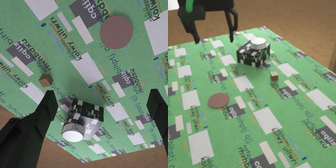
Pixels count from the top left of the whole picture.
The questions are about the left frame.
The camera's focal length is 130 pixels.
Query: How far do I need to slide sideways to line up with the can seen at (73, 132)? Roughly is fine. Answer in a sentence.
Result: Taken left-right from the claw, the can seen at (73, 132) is located 103 millimeters left.
Query: What's the sideways correction so the jaws line up with the cube seen at (46, 80)? Roughly is fine. Answer in a sentence.
Result: The lateral move that lines the hand up with the cube seen at (46, 80) is 185 millimeters left.
Query: How far ahead along the tool axis is the box seen at (85, 117) from the TCP? Roughly is fine. Answer in a sentence.
Result: Measured along the approach axis, the fingertips are short of the box seen at (85, 117) by 194 millimeters.
Query: From the tips of the fingers, how far forward along the approach axis is the cube seen at (46, 80)? Roughly is fine. Answer in a sentence.
Result: Counting only the direction the gripper points, the cube seen at (46, 80) is ahead of the jaw tips by 239 millimeters.
